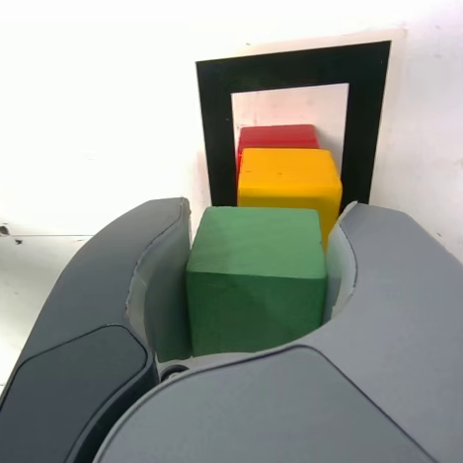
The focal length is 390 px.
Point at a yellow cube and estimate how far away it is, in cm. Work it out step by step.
Location: (276, 178)
Edge pixels: (238, 183), (339, 201)
Span in pixels = √((339 - 238)² + (201 - 183)²) = 103 px
Real span ≈ 3.8 cm
Depth = focal length · real span / span in pixels = 390 · 3.8 / 103 = 14.4 cm
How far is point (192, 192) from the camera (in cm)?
25.0
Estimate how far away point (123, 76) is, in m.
0.216
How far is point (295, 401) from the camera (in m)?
0.054
